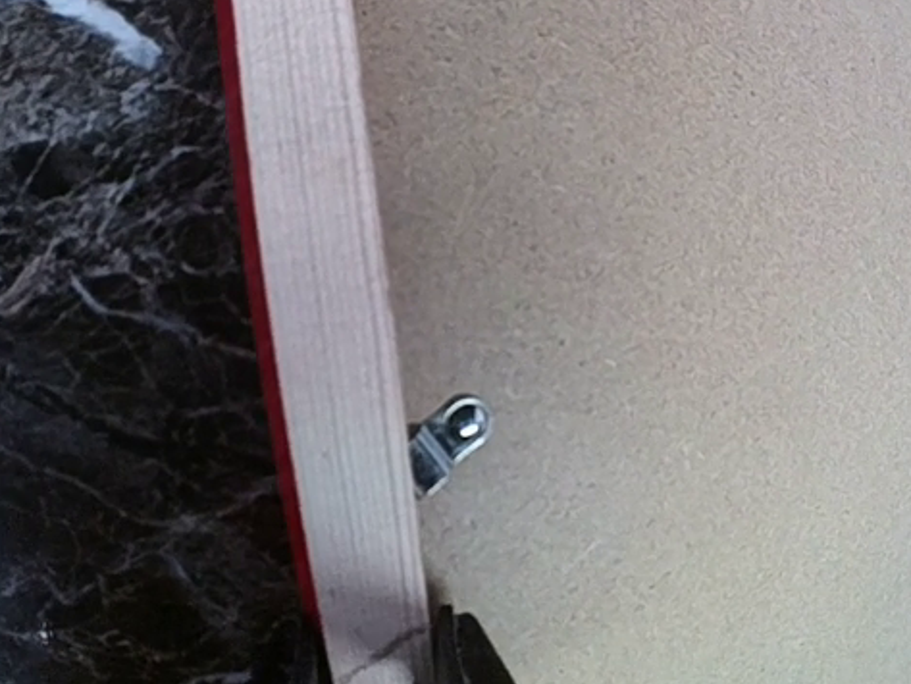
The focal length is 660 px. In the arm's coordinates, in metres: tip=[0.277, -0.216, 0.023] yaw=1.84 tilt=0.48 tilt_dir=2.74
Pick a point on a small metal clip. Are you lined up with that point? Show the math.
Small metal clip: at (453, 430)
Spot straight below the gripper: (378, 644)
Offset right in the image ≈ 0.016 m
Offset up in the image ≈ 0.032 m
Image right, in the arm's axes = (cos(yaw), sin(yaw)) = (cos(1.84), sin(1.84)) = (-0.266, 0.964)
Image up, in the arm's axes = (-sin(yaw), cos(yaw)) = (-0.964, -0.266)
Move = offset right × image right + offset up × image up = 0.016 × (-0.266, 0.964) + 0.032 × (-0.964, -0.266) = (-0.035, 0.007) m
Goal = tip + move = (0.277, -0.216) + (-0.035, 0.007) = (0.242, -0.209) m
Distance to move = √((-0.035)² + 0.007²) = 0.036 m
Lined up (within 0.02 m)? 0.036 ≥ 0.02, so no
